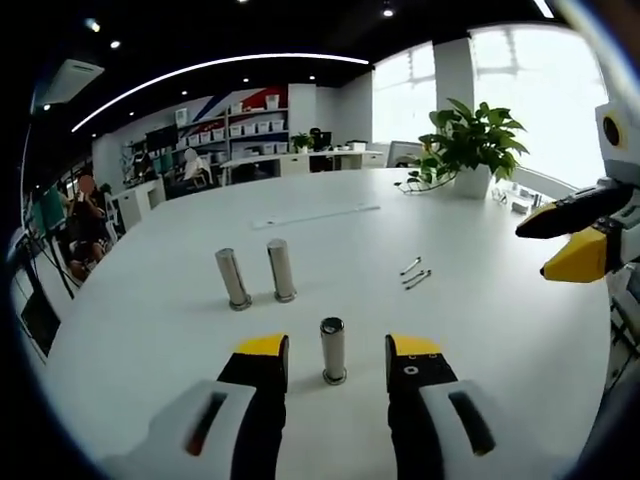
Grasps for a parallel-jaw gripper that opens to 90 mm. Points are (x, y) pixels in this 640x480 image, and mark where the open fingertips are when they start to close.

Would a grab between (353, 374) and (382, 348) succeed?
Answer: No

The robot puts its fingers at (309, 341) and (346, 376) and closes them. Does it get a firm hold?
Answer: Yes

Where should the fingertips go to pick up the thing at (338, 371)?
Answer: [[306, 354], [360, 352]]

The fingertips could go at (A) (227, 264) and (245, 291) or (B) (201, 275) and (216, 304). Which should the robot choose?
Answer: A

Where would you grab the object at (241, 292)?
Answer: [[214, 284], [250, 272]]

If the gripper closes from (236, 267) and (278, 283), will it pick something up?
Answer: No

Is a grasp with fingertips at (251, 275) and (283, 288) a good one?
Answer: No

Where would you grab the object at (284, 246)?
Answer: [[261, 273], [300, 267]]

